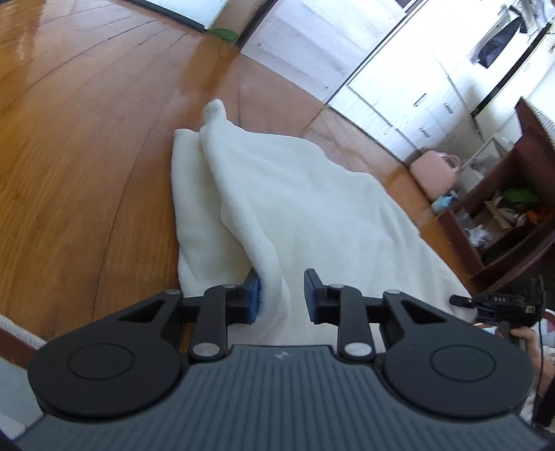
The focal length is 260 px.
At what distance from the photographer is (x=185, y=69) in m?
0.363

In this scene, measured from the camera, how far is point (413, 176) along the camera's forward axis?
123.7cm

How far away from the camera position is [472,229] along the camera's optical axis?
91.6cm

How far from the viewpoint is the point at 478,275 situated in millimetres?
772

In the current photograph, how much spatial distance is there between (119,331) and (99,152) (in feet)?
0.545

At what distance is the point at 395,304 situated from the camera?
83mm

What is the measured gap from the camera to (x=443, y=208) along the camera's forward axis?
1.012 metres

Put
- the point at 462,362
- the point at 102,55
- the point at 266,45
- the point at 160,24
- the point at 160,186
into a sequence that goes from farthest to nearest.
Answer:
the point at 266,45 → the point at 160,24 → the point at 102,55 → the point at 160,186 → the point at 462,362

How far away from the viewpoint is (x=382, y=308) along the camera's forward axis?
0.286 ft

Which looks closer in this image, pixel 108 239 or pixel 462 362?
pixel 462 362

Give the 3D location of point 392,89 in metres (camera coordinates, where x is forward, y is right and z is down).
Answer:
(0.935, 0.494, -0.598)

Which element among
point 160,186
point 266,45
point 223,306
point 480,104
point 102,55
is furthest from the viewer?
point 480,104

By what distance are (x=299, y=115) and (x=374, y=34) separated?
1.894 feet

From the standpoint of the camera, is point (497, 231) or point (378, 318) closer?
point (378, 318)

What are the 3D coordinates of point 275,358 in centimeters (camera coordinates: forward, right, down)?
(6.1, -0.1, 3.5)

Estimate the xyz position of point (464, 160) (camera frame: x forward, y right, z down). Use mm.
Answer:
(1185, 1078, -383)

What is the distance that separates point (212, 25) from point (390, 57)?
2.316 ft

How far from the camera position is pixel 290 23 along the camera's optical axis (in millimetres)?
690

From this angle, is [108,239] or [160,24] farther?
[160,24]

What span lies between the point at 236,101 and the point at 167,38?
283 mm

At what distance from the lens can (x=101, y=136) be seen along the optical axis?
0.171 metres

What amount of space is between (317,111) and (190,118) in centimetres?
60.2

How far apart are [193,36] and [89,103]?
0.567 meters
